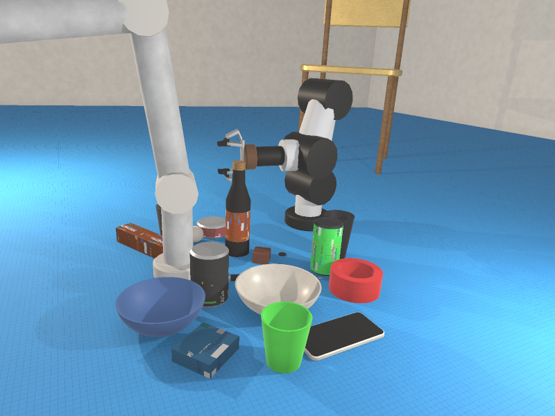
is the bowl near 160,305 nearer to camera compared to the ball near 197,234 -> yes
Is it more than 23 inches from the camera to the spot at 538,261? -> yes
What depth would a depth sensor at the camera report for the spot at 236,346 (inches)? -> 26.2 inches
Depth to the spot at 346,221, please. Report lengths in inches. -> 38.0 inches
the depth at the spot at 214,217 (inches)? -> 45.2 inches
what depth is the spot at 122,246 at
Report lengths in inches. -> 40.2 inches
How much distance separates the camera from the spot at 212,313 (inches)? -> 30.2 inches
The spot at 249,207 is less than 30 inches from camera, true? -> no
